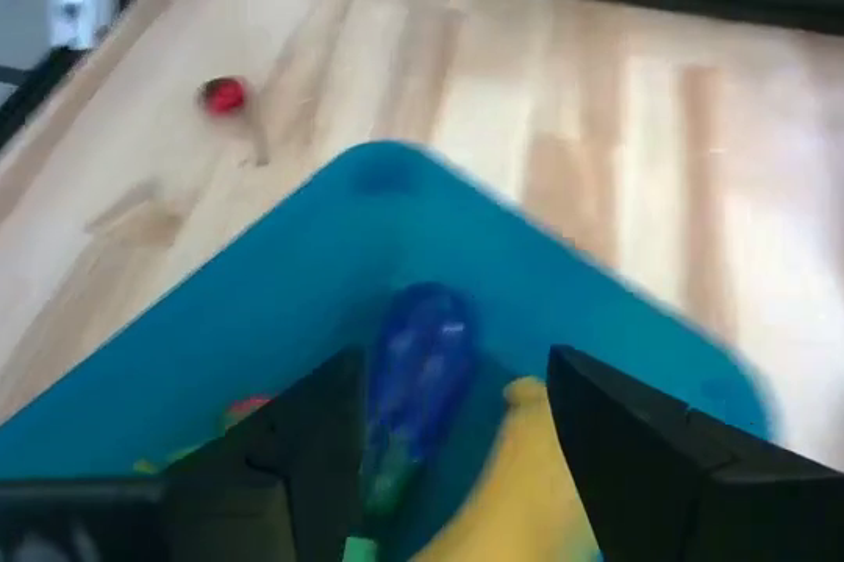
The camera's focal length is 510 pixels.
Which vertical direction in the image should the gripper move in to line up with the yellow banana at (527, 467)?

down

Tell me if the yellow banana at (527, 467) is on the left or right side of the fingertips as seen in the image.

right

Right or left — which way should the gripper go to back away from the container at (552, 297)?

left

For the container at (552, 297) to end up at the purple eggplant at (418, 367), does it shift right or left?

left

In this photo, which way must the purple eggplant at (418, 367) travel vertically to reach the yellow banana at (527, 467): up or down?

down

